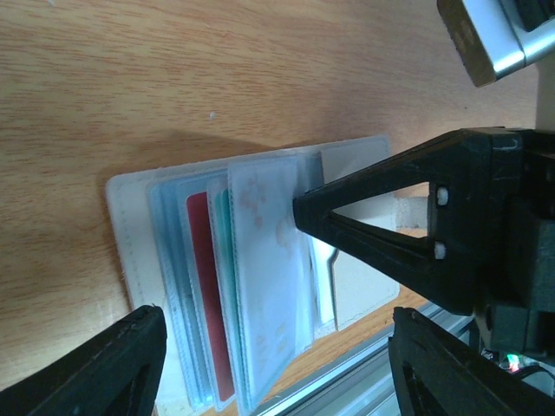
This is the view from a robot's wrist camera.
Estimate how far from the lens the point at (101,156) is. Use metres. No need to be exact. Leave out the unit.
0.11
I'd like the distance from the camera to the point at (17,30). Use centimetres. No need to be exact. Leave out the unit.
10
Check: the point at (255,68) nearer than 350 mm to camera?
yes
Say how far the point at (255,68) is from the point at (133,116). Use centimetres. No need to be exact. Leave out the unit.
6
